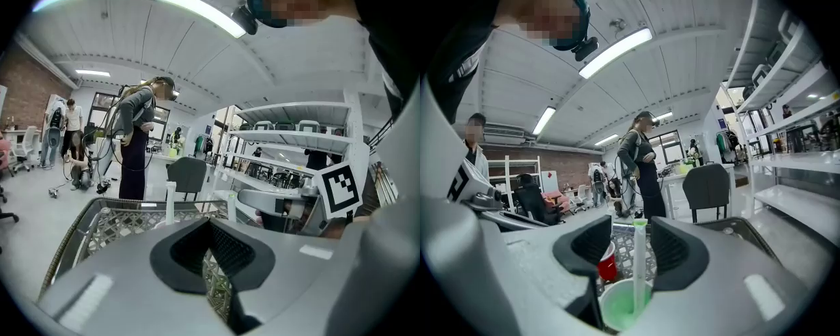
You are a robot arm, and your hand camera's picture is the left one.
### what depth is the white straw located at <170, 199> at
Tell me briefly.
Estimated at 0.21 meters.

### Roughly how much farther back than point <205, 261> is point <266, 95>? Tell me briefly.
1.86 meters, approximately.

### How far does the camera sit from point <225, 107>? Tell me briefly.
Roughly 3.28 meters from the viewpoint.

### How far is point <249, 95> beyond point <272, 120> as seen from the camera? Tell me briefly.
Just about 0.62 meters.

